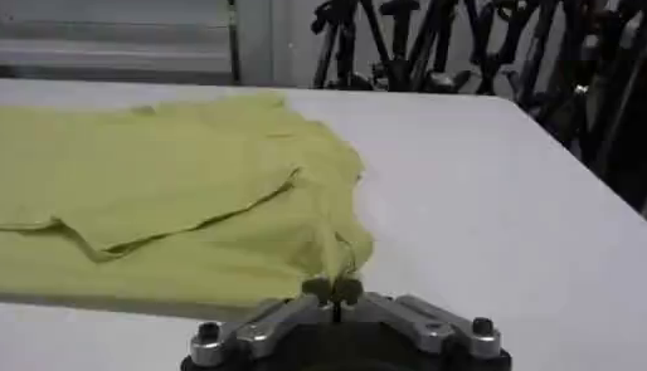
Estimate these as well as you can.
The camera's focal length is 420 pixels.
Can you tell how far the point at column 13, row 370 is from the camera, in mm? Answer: 198
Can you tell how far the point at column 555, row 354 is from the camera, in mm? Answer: 216
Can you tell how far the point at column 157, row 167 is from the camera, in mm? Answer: 378
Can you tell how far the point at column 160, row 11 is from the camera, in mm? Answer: 1338
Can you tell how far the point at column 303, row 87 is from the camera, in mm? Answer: 1543
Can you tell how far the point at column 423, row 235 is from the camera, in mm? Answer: 306
